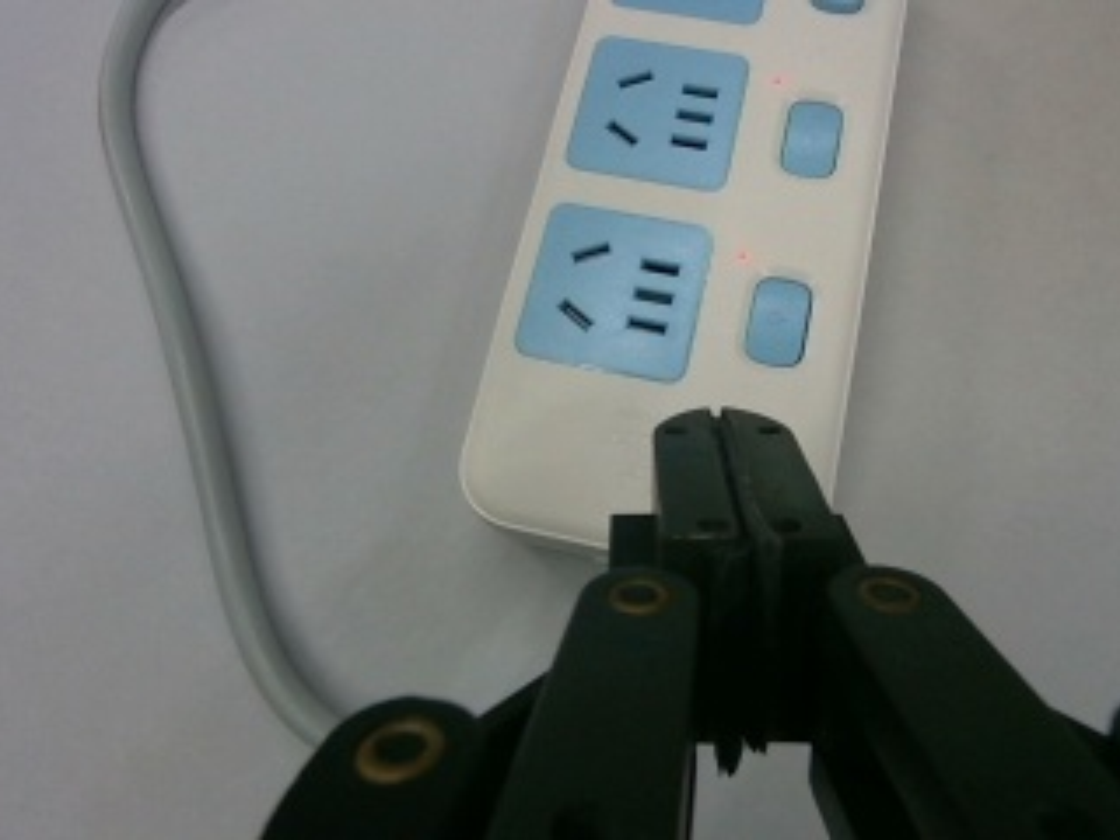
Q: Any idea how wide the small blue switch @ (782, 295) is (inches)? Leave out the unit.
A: 0.5
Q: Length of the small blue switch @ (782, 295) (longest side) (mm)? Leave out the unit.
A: 18
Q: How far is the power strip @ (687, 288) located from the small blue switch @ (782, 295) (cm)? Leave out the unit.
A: 1.9
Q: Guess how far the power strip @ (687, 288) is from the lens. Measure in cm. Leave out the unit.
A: 15.1
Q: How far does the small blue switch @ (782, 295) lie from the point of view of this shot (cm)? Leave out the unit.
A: 15.1
